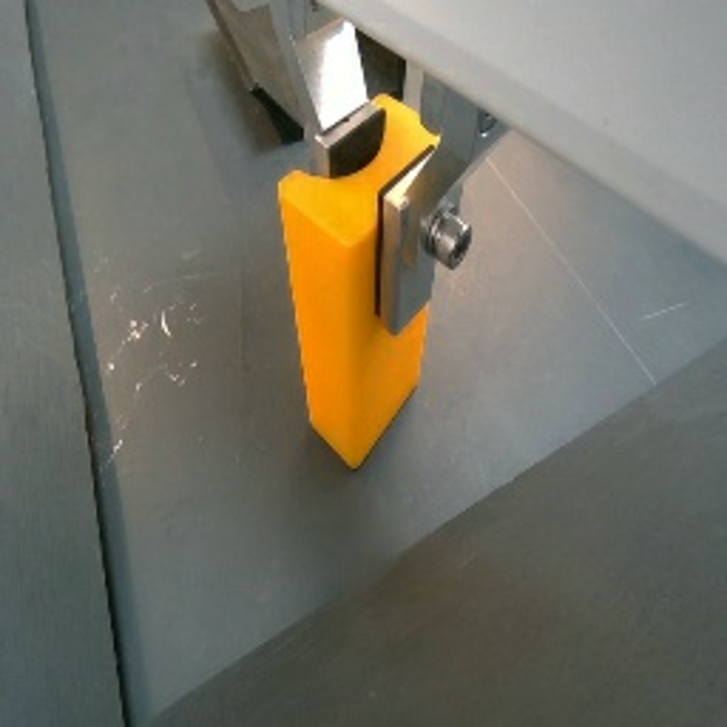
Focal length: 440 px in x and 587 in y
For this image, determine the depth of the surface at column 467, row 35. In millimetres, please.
73 millimetres

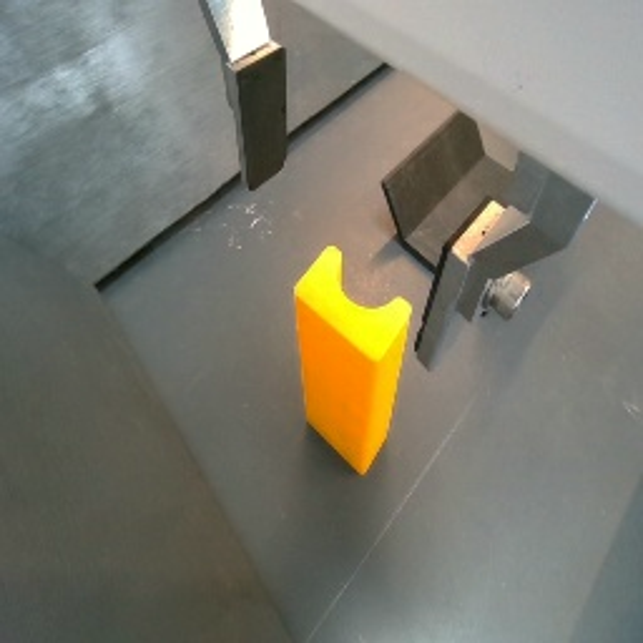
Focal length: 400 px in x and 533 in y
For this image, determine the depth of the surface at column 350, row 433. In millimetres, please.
221 millimetres

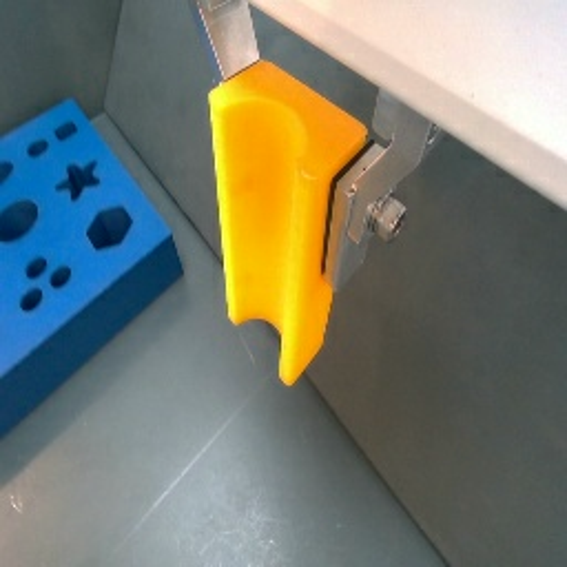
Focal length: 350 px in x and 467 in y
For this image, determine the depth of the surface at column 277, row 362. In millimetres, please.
327 millimetres

